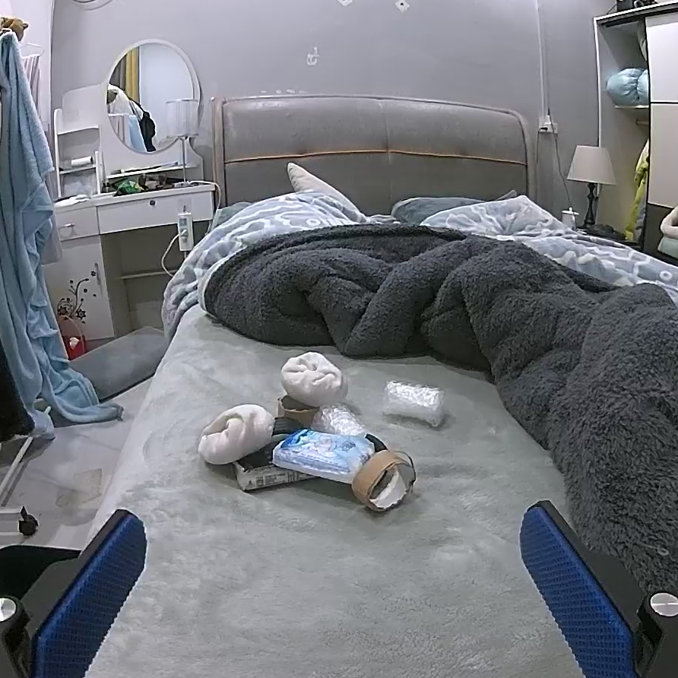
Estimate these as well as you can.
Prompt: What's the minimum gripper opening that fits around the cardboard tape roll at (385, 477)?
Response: Around 2.0 in.

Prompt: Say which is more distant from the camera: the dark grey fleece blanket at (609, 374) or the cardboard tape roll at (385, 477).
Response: The cardboard tape roll.

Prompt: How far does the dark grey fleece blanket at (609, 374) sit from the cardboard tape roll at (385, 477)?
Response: Around 7.4 in.

